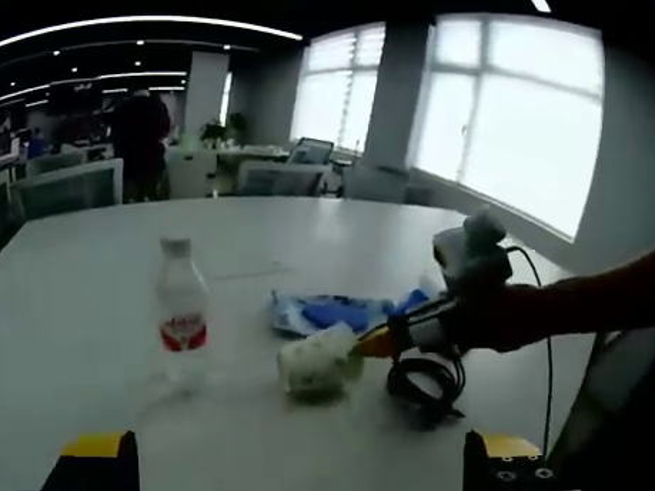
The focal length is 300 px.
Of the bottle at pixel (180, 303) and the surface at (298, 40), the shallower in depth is the bottle at pixel (180, 303).
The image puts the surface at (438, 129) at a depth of two hundred eighty-one centimetres.
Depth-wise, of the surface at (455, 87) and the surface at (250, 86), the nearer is the surface at (455, 87).
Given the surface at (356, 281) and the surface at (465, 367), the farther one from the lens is the surface at (356, 281).
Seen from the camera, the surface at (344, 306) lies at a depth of forty-eight centimetres.
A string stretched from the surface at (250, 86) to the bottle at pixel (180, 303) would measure six hundred sixty-five centimetres.
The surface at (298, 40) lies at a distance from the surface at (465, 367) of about five hundred sixty centimetres.
